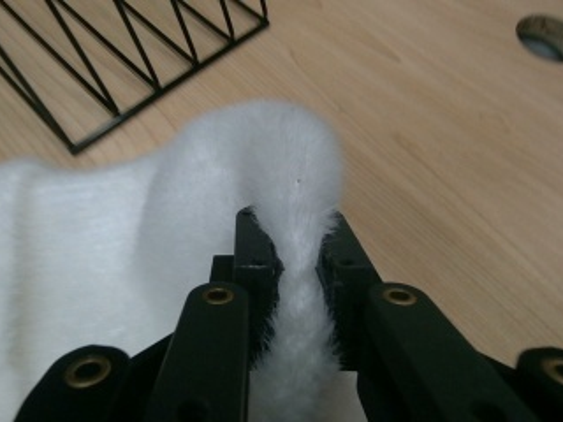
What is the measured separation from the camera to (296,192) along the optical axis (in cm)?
10.9

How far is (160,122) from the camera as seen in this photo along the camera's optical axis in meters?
0.23

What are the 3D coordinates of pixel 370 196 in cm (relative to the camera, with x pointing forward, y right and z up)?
(22.0, 5.0, 0.9)

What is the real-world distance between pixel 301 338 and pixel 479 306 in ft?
0.50

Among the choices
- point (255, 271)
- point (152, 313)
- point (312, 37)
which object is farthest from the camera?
point (312, 37)

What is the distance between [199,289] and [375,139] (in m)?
0.19

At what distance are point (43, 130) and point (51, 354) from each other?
12.9 centimetres

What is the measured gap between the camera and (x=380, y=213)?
216 mm

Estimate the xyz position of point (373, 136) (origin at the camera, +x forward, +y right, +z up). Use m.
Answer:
(0.238, 0.056, 0.046)

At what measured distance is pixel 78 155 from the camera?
21.1 centimetres

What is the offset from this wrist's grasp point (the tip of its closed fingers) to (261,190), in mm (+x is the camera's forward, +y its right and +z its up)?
(7, -7, 13)

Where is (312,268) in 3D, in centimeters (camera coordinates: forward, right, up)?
(9.2, 0.7, -1.4)

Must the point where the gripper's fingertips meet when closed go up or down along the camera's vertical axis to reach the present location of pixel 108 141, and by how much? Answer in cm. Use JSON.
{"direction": "up", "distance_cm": 4.7}

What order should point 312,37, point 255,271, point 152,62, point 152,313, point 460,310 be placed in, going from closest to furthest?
point 255,271 → point 152,313 → point 460,310 → point 152,62 → point 312,37

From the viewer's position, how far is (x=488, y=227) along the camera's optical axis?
0.721 feet

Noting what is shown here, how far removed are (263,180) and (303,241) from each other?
0.04 meters

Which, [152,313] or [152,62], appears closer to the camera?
[152,313]

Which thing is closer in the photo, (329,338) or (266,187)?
(329,338)

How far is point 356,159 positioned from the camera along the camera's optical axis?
9.04 inches

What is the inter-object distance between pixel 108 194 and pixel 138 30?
0.424 ft

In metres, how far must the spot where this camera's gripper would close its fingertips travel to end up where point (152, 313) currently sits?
0.09

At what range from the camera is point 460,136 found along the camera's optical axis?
24.4 centimetres

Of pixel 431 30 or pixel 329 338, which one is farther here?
pixel 431 30

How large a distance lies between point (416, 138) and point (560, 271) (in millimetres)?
105

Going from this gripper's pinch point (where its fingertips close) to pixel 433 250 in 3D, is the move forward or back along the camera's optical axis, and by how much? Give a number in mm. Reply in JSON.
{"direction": "forward", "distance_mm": 98}

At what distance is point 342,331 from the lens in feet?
0.27

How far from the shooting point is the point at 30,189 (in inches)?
7.74
